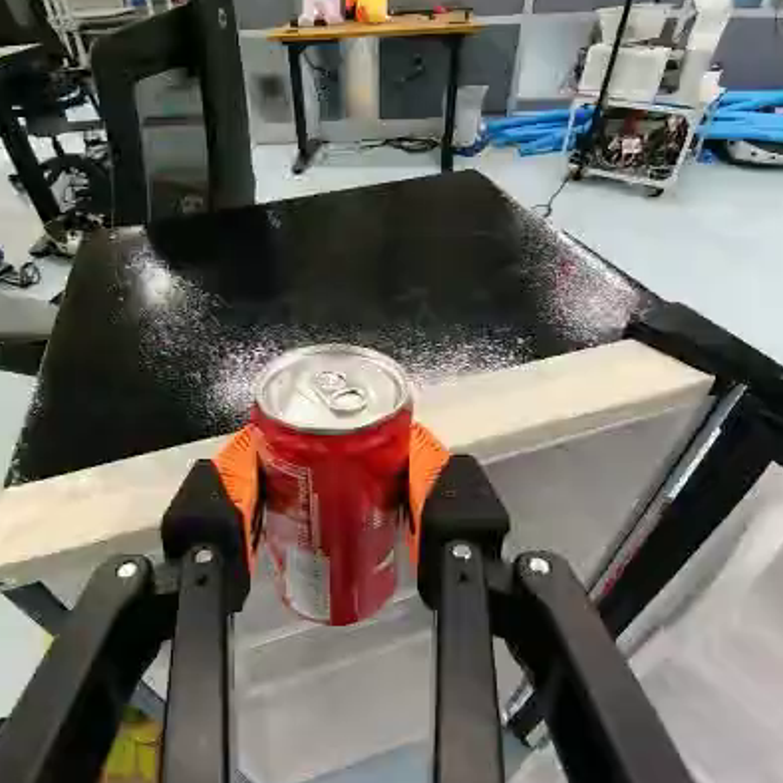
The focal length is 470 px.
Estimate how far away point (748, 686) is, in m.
0.310
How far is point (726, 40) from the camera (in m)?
2.662
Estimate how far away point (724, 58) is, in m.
2.719
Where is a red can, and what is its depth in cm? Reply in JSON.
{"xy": [311, 533], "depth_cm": 16.8}
